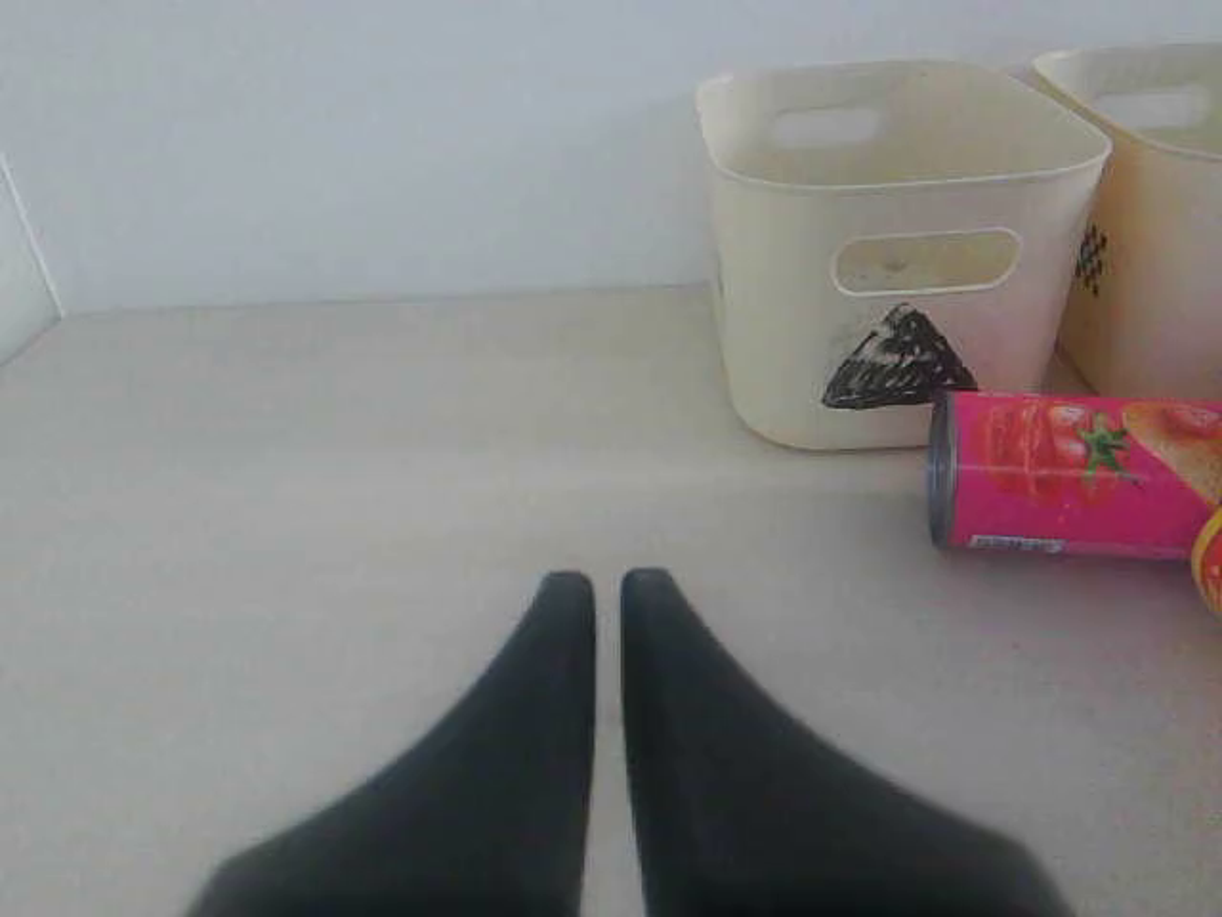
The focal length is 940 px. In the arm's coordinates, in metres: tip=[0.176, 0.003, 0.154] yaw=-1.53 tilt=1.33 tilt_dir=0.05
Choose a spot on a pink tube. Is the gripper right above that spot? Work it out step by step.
Pink tube: pixel (1070, 474)
Where the gripper would land: below the picture
Offset right in the picture ~ 0.170 m
Offset up in the picture ~ 0.205 m
Picture right, in the arm's axes = (cos(yaw), sin(yaw)) = (cos(-1.53), sin(-1.53)) = (0.041, -0.999)
Picture up, in the arm's axes = (-sin(yaw), cos(yaw)) = (0.999, 0.041)
Move = offset right * picture right + offset up * picture up = 0.170 * (0.041, -0.999) + 0.205 * (0.999, 0.041) = (0.212, -0.161) m
Goal = tip + move = (0.176, 0.003) + (0.212, -0.161) = (0.388, -0.158) m
Length of the move = sqrt(0.212**2 + (-0.161)**2) = 0.266 m
Lined up (within 0.02 m)? 0.266 >= 0.02, so no
